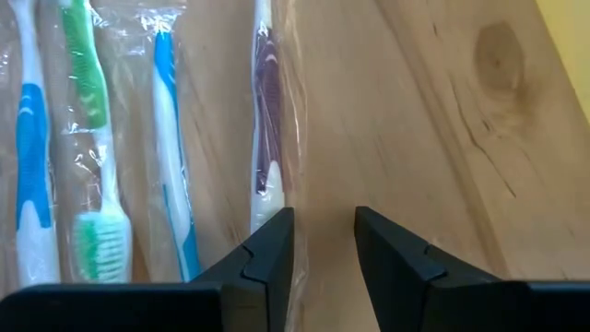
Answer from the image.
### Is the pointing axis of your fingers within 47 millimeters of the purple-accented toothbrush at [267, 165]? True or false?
True

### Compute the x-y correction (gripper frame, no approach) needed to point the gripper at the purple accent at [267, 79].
24 millimeters to the left, 46 millimeters up

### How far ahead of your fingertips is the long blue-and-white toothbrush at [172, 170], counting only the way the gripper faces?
About 13 millimeters

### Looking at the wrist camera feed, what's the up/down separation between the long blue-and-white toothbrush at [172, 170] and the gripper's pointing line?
13 millimeters up

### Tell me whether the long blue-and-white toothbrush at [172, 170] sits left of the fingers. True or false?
True

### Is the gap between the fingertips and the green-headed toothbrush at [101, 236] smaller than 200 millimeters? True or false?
True

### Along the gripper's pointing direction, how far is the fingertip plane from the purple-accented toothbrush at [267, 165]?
About 11 millimeters

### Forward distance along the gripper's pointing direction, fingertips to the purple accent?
About 24 millimeters

